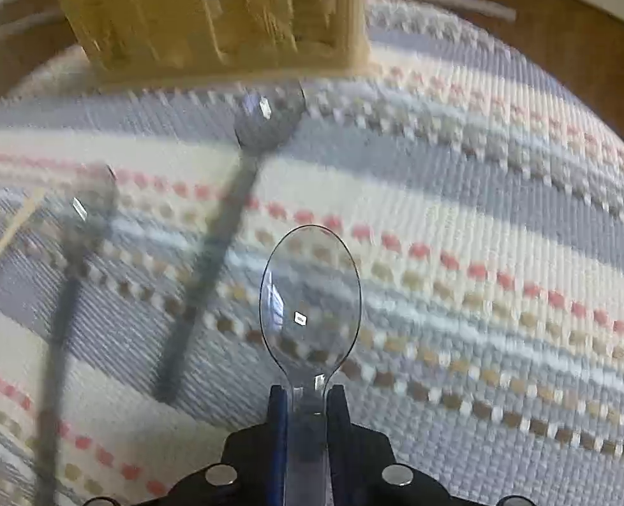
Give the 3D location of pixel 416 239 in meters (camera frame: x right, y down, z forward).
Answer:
(0.045, -0.006, 0.164)

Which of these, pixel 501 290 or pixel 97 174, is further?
pixel 97 174

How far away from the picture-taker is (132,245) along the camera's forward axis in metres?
0.17

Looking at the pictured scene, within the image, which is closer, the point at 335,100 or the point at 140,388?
the point at 140,388

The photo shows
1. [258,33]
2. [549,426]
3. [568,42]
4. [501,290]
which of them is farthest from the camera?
[568,42]

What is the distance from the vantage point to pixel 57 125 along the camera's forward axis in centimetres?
22.7

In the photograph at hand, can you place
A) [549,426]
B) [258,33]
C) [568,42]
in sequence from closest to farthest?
[549,426], [258,33], [568,42]

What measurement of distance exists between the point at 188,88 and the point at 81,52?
168 mm

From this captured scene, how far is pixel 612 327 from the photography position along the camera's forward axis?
13.9 centimetres

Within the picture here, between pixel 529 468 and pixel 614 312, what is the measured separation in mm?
86

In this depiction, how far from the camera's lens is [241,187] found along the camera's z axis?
0.599 feet

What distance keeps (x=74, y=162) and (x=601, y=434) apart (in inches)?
12.14

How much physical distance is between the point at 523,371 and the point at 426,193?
90 mm

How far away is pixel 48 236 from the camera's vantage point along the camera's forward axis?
0.18 m

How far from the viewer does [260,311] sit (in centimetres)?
14.9

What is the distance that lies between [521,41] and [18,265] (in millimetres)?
437

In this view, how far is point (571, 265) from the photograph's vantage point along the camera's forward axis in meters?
0.15

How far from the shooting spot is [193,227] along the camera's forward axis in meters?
0.17

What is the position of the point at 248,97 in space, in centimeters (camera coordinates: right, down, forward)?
(-3.7, -9.2, 21.7)

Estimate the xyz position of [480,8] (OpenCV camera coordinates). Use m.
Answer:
(0.149, -0.227, 0.282)

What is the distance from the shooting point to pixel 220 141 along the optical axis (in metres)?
0.20

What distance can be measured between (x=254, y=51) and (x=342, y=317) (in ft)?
0.53

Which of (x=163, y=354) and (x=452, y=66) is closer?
(x=163, y=354)
